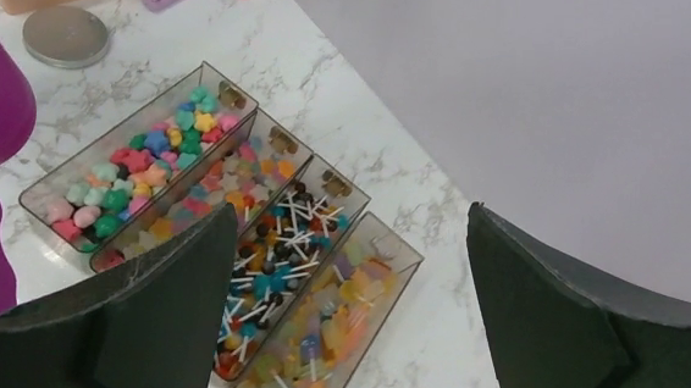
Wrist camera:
### How much space is there between your fingertips and the purple scoop (inches)? Answer in JSON.
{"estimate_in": 6.1}

